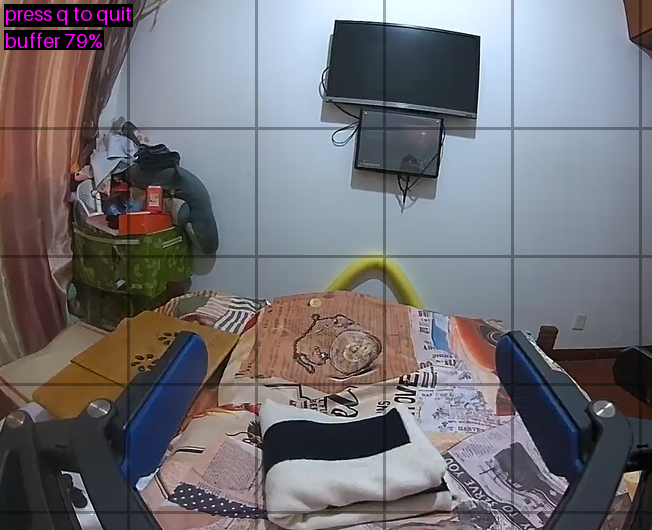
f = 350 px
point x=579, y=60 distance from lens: 1.29 metres
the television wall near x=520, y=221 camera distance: 1.57 metres
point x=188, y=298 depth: 1.18 metres
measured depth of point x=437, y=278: 1.71 metres
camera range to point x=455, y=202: 1.60 metres
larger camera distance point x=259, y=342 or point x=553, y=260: Point x=553, y=260
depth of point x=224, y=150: 1.71 metres
